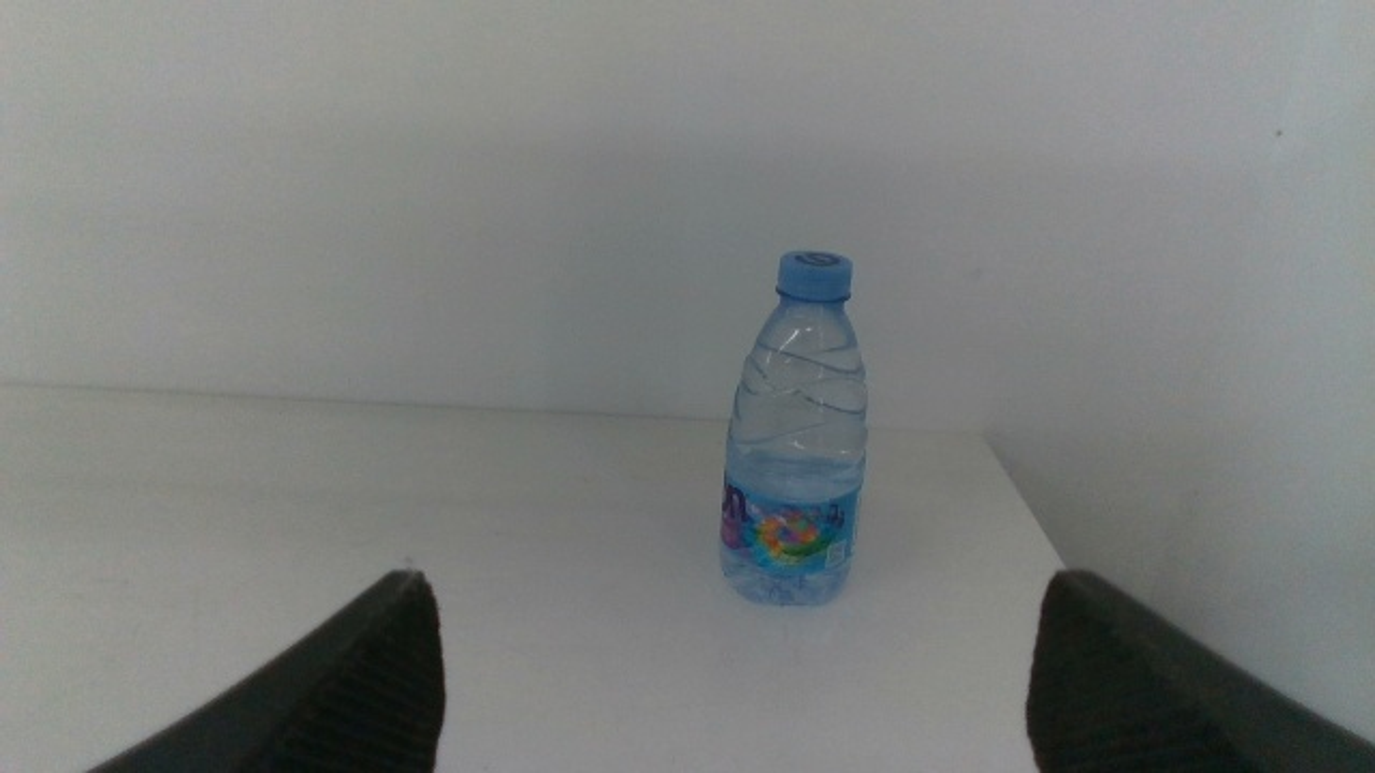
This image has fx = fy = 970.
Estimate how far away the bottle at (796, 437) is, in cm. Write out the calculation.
True size ≈ 16.7 cm
Opposite edges: (784, 604), (811, 251)
Size in the image = √((811 − 784)² + (604 − 251)²) = 354 px
Depth = focal length × true size ÷ size in the image = 970 × 16.7 ÷ 354 = 45.8 cm
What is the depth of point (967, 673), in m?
0.44
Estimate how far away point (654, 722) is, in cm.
40.0
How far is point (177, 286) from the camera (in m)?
0.62
